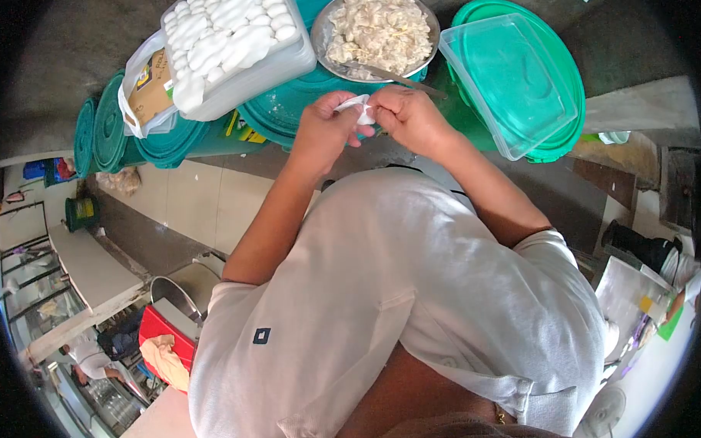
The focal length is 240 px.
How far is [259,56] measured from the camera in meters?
0.316

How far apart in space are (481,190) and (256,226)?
0.312m

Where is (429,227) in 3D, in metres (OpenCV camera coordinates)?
(0.081, 0.010, 0.233)

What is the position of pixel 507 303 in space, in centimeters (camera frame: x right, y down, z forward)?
(12.8, 7.1, 15.3)

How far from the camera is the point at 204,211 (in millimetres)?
1530

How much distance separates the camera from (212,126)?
50.7 centimetres

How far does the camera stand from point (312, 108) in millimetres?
276

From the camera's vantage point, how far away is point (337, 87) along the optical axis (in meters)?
0.448

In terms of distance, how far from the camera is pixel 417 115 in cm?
25.5

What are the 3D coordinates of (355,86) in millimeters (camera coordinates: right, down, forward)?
(10, -280, 446)

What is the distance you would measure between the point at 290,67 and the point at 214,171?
1.362m

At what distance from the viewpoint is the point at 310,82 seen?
0.439 m

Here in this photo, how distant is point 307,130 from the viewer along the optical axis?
0.275 m

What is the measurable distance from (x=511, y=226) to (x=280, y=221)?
0.319 m

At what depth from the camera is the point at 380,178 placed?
32.3cm
